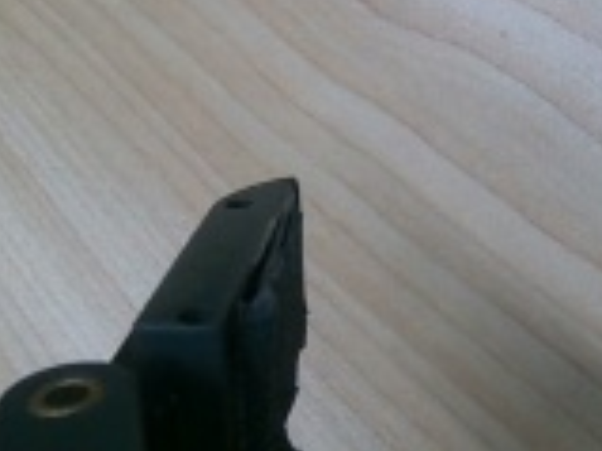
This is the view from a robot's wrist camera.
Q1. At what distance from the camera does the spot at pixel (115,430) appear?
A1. 6.5 cm

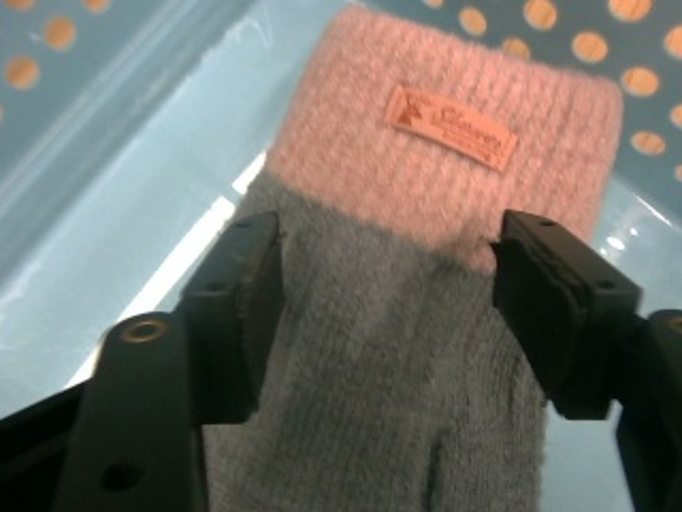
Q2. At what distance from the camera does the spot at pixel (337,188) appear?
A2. 12.7 cm

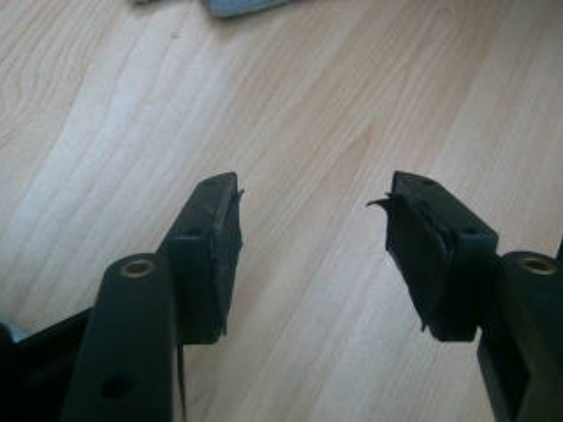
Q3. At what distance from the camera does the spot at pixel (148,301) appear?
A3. 6.7 cm

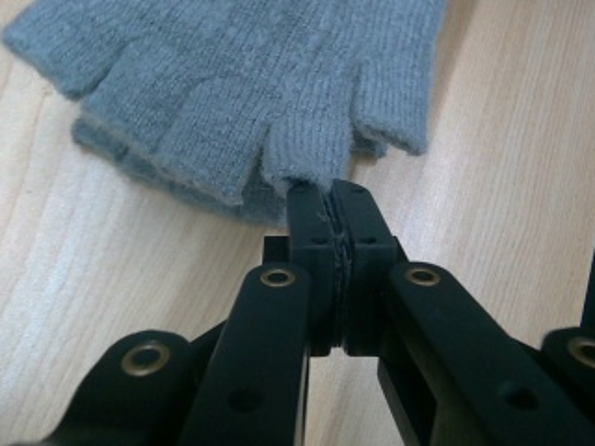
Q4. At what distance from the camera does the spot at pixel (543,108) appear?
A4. 18.3 cm

